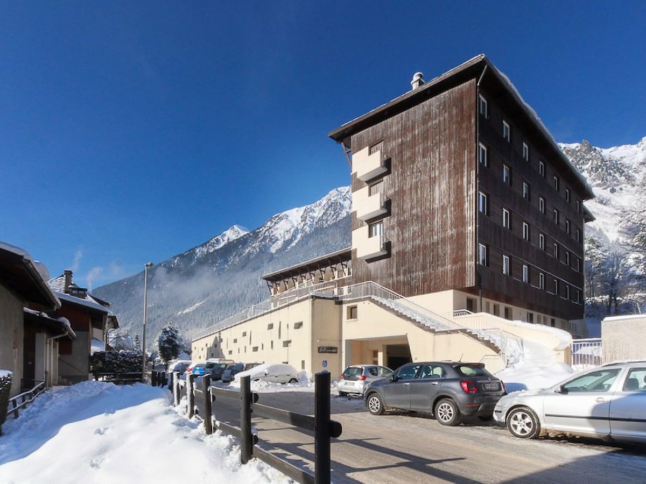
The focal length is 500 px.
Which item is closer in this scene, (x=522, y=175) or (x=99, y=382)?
(x=99, y=382)

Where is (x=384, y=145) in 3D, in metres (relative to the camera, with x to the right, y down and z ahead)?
(4.55, -7.11, 36.37)

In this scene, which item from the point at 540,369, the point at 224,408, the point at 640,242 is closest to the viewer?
the point at 224,408

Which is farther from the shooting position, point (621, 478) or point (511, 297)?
point (511, 297)

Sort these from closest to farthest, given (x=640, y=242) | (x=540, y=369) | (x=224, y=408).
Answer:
(x=224, y=408), (x=540, y=369), (x=640, y=242)

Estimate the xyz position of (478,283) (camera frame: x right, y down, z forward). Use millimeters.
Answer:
(9253, 2474, 29235)

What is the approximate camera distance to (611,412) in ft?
27.9

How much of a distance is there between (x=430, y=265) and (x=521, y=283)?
7.86 m

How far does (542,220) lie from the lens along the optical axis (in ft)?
129

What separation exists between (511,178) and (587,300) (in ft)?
105

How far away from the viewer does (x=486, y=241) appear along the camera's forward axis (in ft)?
99.1

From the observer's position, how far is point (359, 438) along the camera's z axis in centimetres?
982

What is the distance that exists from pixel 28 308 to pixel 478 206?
23651 millimetres

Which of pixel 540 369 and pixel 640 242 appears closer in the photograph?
pixel 540 369

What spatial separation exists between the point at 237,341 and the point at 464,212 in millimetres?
25490

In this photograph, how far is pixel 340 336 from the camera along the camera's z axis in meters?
33.3

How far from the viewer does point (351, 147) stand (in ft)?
130

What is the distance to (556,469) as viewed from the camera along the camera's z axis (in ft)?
23.4

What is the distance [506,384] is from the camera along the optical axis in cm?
1613

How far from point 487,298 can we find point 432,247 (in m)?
5.44

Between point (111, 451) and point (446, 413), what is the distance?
8080mm

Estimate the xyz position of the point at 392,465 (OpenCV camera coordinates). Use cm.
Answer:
(104, 333, 736)

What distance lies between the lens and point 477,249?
29236 mm
